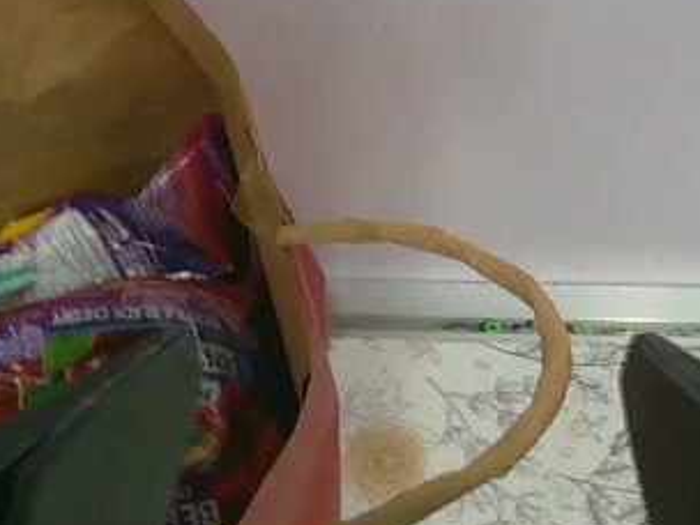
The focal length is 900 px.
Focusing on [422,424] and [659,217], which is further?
[422,424]

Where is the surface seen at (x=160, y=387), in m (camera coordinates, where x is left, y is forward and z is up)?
(0.027, 0.132, -0.018)

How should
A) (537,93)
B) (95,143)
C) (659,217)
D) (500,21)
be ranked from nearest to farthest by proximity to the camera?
(500,21) → (537,93) → (95,143) → (659,217)

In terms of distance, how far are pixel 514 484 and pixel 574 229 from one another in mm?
126

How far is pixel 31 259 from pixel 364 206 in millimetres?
143

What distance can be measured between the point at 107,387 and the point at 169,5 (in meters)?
0.169

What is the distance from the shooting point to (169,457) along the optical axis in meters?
0.138

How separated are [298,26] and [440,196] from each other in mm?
122

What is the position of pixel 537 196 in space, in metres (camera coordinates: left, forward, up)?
(-0.084, 0.391, 0.029)

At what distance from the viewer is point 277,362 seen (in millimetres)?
378

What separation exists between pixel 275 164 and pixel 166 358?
257 mm

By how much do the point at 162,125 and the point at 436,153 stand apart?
0.357 feet

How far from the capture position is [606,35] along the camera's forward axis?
292 mm

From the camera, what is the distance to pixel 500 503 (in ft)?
1.397

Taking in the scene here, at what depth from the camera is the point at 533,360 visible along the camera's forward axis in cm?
45.6

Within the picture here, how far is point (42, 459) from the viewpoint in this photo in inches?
3.74

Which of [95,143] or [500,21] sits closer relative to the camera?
[500,21]

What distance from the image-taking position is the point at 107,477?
0.365 feet

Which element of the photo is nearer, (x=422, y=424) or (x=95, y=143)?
(x=95, y=143)

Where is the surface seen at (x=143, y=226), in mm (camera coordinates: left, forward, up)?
(81, 365, 15)

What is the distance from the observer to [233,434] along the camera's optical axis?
36.0cm

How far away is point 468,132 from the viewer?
0.351 meters

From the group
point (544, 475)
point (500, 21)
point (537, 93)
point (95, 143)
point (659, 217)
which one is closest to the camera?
point (500, 21)
